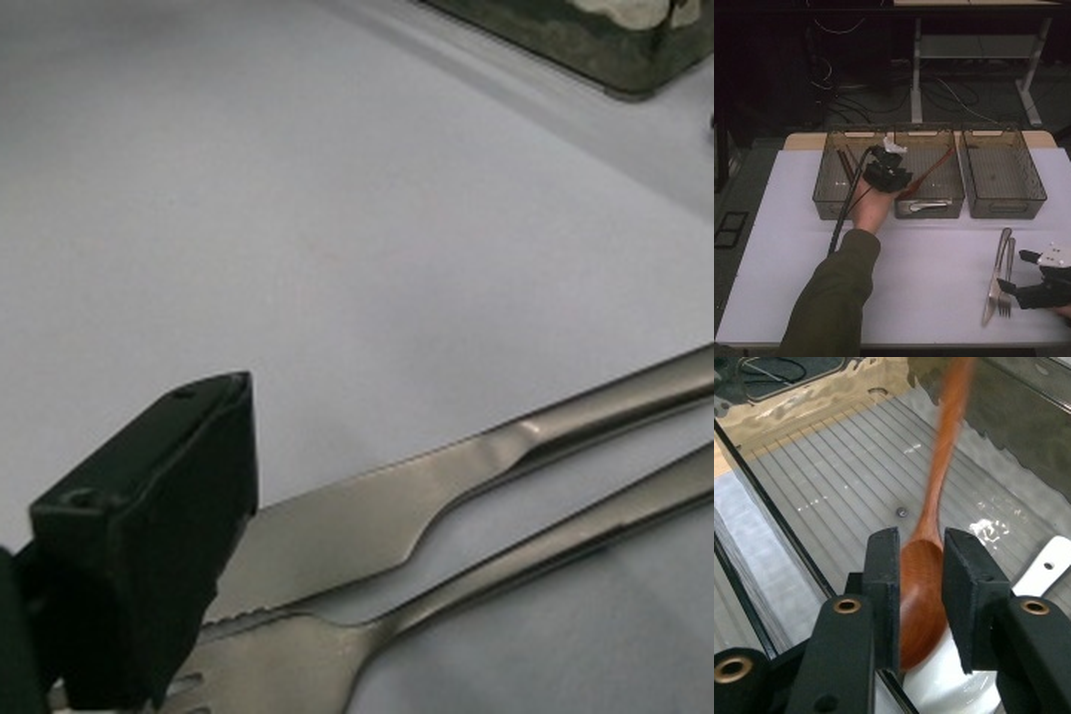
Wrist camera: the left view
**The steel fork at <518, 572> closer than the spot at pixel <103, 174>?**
Yes.

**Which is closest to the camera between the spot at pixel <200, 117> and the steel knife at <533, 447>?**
The steel knife at <533, 447>.

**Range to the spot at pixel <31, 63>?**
27.0cm.

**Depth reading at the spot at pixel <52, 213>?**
20.8cm.

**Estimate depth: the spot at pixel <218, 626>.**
12.2cm.

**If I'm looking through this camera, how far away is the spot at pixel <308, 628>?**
11.9cm.

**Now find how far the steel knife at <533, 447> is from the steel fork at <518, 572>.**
2.8cm.

